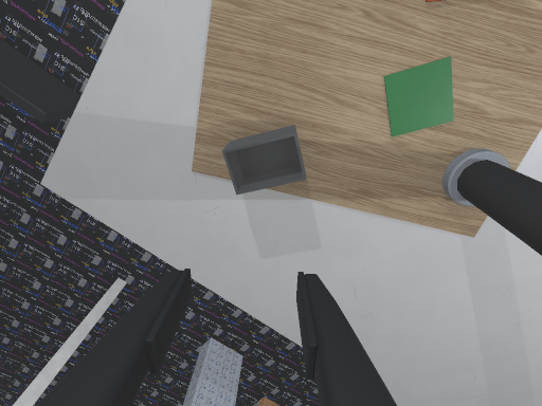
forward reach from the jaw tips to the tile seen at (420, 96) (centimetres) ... 33.2
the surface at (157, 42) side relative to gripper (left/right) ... left
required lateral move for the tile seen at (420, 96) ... right
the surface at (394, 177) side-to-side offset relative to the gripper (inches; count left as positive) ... -8.2
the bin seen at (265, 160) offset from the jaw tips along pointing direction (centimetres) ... 35.3
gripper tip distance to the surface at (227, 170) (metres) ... 0.368
